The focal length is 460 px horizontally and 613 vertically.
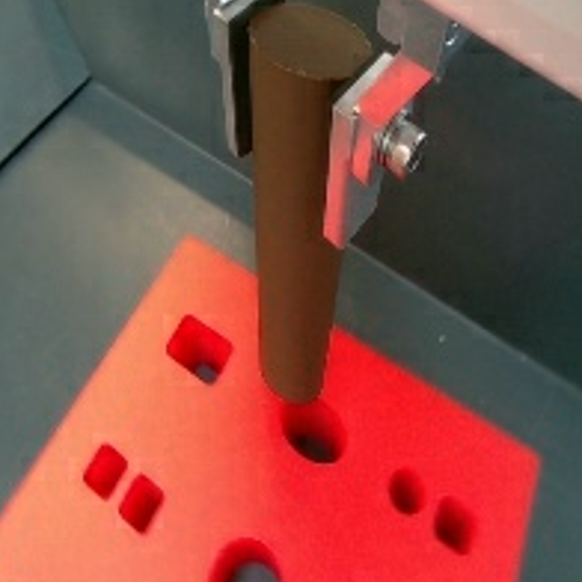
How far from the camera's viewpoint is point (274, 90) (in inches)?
4.95

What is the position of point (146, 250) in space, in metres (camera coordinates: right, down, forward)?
(-0.114, -0.024, 0.361)

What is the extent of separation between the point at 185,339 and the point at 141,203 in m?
0.135

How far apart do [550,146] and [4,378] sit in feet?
1.195

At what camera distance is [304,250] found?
163 millimetres

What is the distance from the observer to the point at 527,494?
23.9 cm

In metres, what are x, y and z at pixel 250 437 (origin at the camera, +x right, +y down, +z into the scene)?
(-0.022, 0.059, 0.249)

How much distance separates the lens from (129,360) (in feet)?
0.875

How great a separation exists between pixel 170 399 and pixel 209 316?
4.4 centimetres

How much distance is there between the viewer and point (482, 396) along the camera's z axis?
1.025 ft

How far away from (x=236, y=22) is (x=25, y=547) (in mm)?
214

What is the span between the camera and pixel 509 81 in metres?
0.253

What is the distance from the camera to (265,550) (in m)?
0.234

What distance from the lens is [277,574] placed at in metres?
0.253

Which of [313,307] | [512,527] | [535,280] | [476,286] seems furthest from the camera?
[476,286]

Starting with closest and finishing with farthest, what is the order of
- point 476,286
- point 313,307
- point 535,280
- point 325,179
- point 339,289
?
point 325,179
point 313,307
point 535,280
point 476,286
point 339,289

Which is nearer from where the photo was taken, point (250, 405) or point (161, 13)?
point (250, 405)

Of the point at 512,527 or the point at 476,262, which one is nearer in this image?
the point at 512,527

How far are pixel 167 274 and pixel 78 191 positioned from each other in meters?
0.151

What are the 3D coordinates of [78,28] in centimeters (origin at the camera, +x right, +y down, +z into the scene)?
(-20.2, -18.8, 42.4)

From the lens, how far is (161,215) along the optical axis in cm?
37.6

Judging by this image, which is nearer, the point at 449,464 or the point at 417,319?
the point at 449,464

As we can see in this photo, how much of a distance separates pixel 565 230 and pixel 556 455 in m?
0.107
